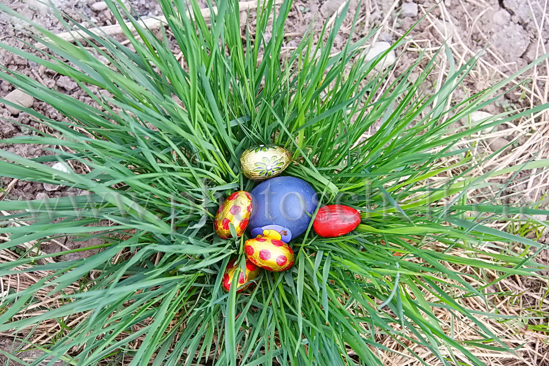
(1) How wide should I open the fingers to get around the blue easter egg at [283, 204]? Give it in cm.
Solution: That'd be about 5.1 centimeters.
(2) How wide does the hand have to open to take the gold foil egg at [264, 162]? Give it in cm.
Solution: 2.9 centimeters or so.
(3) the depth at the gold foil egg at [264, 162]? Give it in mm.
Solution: I'd say 366 millimeters.
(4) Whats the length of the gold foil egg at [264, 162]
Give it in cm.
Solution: It comes to about 4.2 centimeters.
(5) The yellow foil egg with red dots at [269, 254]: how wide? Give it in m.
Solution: Looks like 0.024 meters.
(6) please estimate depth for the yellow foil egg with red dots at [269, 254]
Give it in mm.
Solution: Maybe 348 millimeters.
